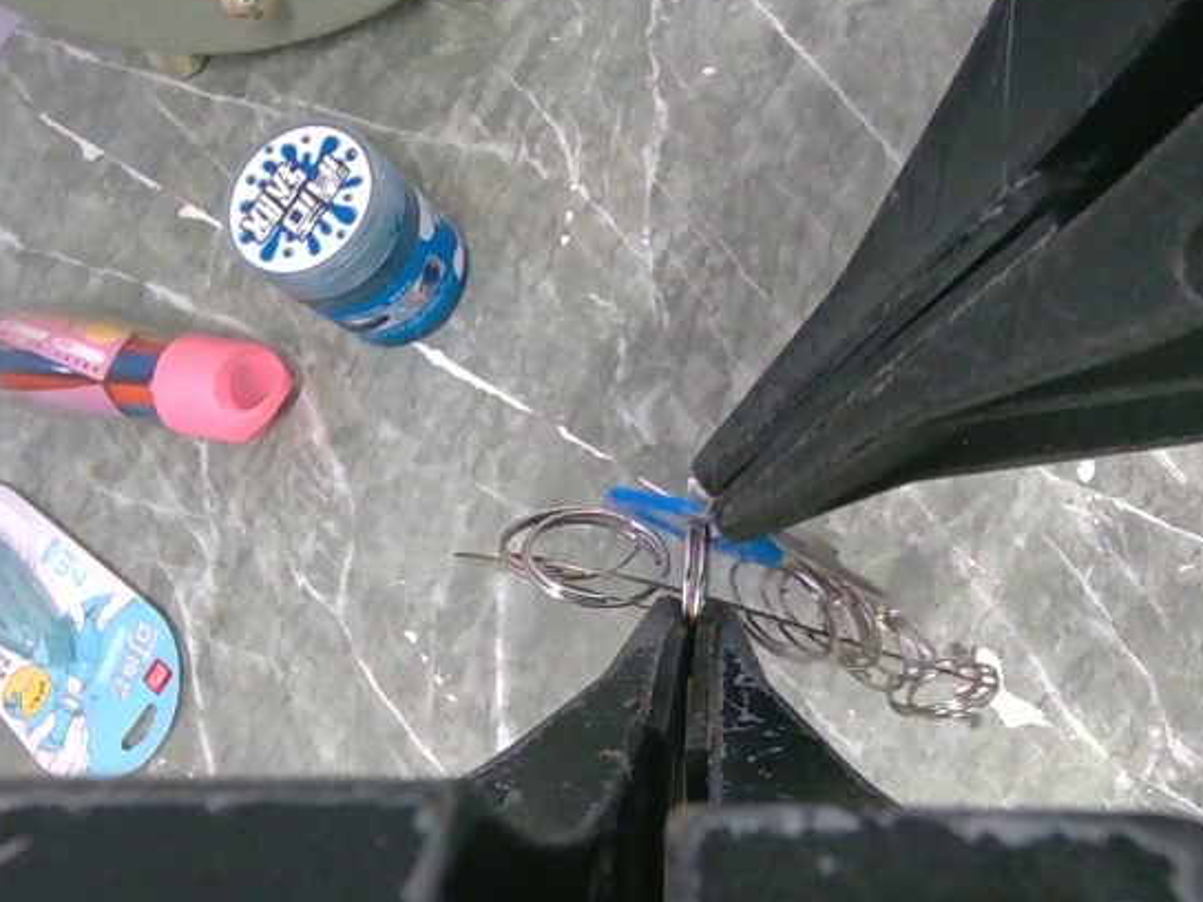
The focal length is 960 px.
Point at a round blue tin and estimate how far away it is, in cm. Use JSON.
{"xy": [339, 231], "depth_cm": 33.7}
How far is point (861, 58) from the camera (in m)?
0.385
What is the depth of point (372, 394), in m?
0.402
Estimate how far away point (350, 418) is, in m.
0.402
